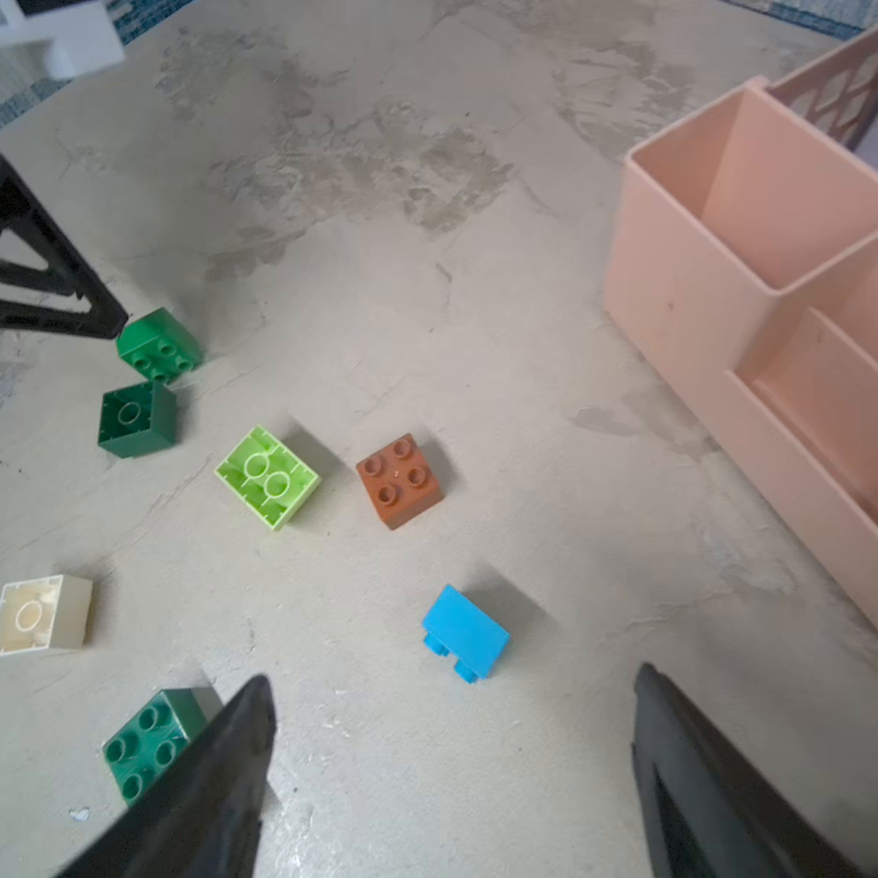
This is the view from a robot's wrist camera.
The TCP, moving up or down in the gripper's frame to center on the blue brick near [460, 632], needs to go 0.07 meters down.
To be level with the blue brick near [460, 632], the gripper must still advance 0.08 meters.
